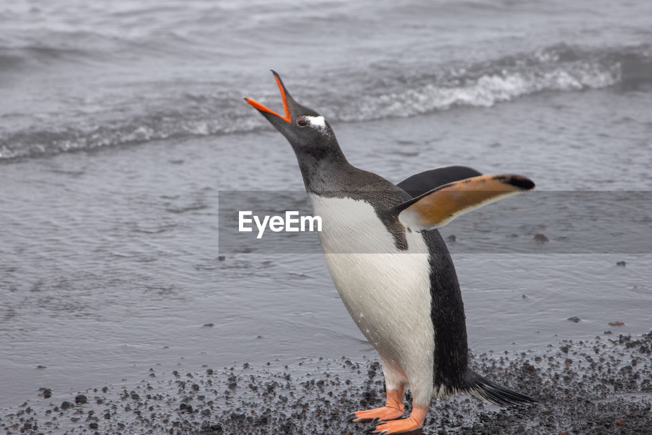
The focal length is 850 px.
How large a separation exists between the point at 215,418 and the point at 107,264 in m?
2.00

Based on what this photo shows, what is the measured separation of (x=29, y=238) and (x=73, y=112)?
3186 millimetres

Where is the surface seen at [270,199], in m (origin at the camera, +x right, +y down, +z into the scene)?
(-0.43, -0.14, 6.51)

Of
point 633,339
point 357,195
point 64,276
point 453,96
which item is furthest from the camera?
point 453,96

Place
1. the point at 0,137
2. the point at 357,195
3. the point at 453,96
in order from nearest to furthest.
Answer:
the point at 357,195
the point at 0,137
the point at 453,96

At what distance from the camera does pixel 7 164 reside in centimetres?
729

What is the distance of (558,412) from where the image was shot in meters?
3.50

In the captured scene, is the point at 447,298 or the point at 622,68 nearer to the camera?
the point at 447,298

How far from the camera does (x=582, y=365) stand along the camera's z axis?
3898mm

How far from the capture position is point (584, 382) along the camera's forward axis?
147 inches

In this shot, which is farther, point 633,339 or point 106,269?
point 106,269

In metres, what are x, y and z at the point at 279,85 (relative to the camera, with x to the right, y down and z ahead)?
(-0.18, -0.51, 3.31)

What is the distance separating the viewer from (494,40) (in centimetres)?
1198

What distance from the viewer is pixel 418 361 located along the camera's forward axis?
3390 mm

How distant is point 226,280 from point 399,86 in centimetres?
527

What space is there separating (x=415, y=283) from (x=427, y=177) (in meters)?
0.48

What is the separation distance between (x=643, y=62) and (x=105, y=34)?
24.0 feet

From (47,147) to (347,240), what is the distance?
5.20m

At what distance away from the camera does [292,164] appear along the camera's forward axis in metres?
7.38

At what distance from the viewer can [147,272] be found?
5122 mm

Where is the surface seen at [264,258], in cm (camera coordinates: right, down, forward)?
(-39, 26, 537)

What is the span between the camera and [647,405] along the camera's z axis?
3509 millimetres

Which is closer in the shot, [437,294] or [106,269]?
[437,294]
